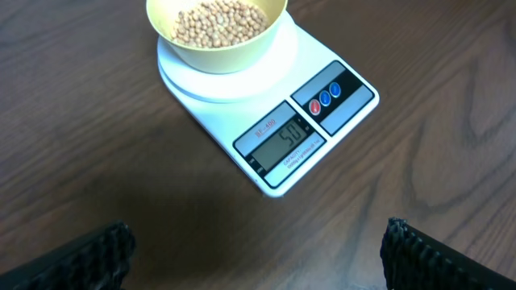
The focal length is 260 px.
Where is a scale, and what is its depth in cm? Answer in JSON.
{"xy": [278, 109], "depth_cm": 24.3}
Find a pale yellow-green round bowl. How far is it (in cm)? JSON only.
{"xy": [228, 60], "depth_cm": 21.3}
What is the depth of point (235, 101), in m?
0.243
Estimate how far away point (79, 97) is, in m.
0.277
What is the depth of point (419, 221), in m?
0.220
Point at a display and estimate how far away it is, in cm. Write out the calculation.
Pixel: (289, 136)
Edges: (258, 162), (299, 127)
Span in pixels = √((299 - 258)² + (162 - 127)²) = 54 px
Real span ≈ 5.0 cm
Distance from the camera = focal length × real span / span in pixels = 260 × 5.0 / 54 = 24.1 cm
